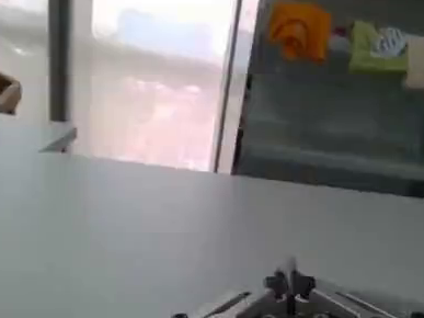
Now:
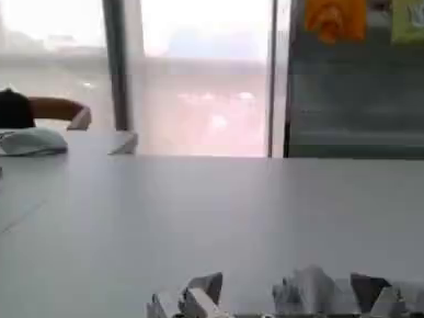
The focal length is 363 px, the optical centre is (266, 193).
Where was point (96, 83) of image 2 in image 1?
[30, 52]
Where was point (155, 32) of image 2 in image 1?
[106, 12]
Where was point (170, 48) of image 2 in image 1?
[120, 28]
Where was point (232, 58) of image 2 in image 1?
[188, 54]
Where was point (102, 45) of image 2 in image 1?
[42, 12]
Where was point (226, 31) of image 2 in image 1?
[184, 25]
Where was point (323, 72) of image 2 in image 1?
[279, 84]
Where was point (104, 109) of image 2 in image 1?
[37, 85]
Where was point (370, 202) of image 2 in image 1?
[324, 237]
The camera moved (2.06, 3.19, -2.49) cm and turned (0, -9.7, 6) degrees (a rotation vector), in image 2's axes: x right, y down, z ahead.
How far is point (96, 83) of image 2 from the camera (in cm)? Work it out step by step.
Match in image 1: (30, 52)
Lens distortion: small
Without the rotation = (30, 52) rotated by (0, 9.7, -6) degrees = (98, 85)
Disparity in x = 98 - 96 = 2 px, too small to triangulate
Depth by eye ≈ 164.5 cm
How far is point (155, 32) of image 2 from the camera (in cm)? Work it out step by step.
Match in image 1: (106, 12)
Lens distortion: small
Without the rotation = (106, 12) rotated by (0, 9.7, -6) degrees = (158, 36)
Disparity in y = 36 - 32 = 4 px, too small to triangulate
Depth by eye ≈ 157.0 cm
